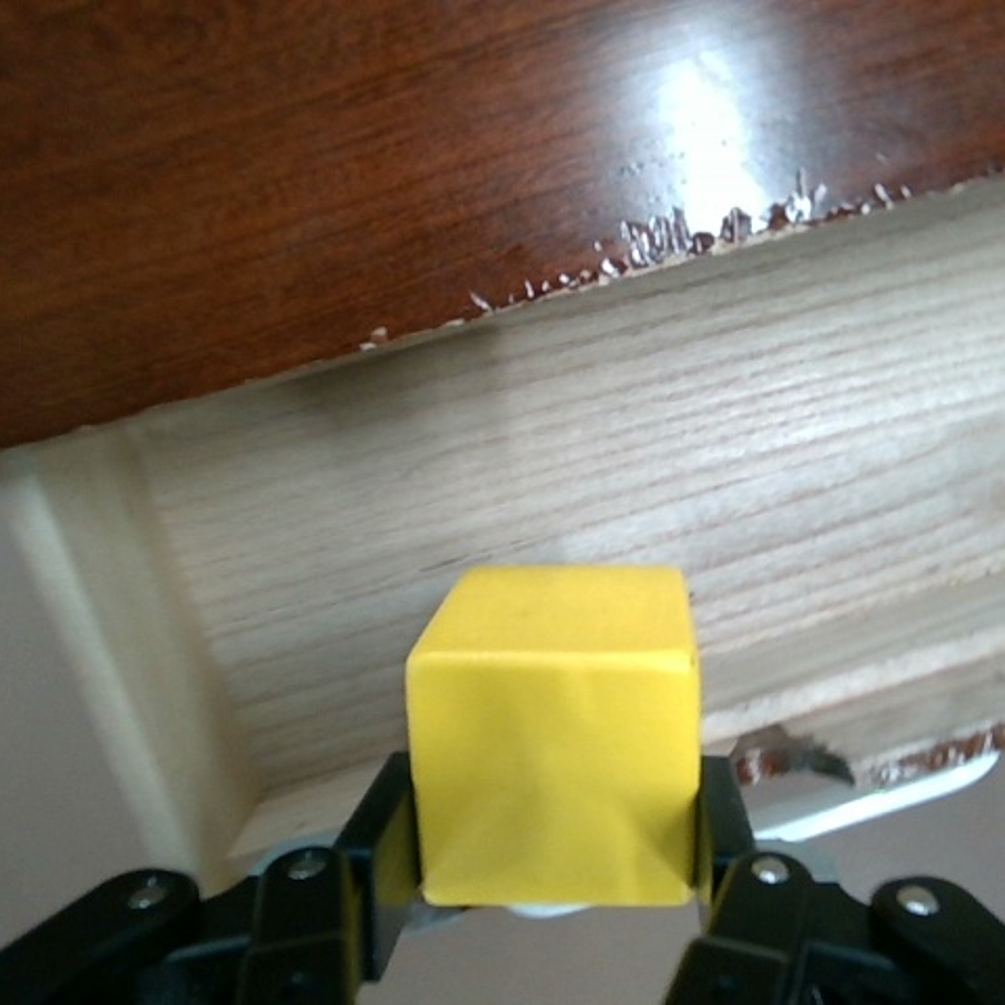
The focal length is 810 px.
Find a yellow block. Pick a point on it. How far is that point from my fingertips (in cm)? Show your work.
Where the fingertips would meet: pixel (565, 800), depth ≈ 16.4 cm
Yellow block: pixel (549, 733), depth ≈ 13.9 cm
Ahead = object depth - fingertip depth = 13.9 - 16.4 = -2.5 cm
Right of the fingertips ≈ -0.1 cm
Down from the fingertips ≈ -2.1 cm
Total distance = √(ahead² + right² + down²) = √((-2.5)² + (-0.1)² + (-2.1)²) = 3.3 cm
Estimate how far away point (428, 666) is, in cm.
13.8
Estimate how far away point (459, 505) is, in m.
0.255
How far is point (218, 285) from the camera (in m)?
0.158
